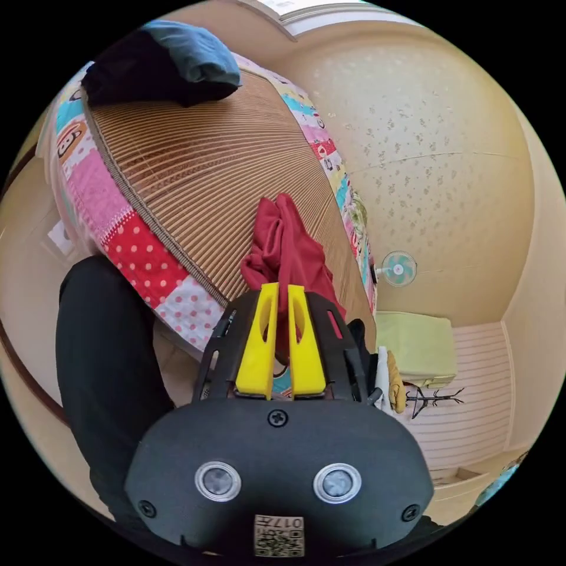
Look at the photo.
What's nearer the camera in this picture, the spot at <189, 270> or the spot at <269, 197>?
The spot at <189, 270>.
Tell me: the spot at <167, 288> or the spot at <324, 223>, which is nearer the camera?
The spot at <167, 288>.
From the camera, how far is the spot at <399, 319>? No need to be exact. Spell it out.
Eighty-five inches.
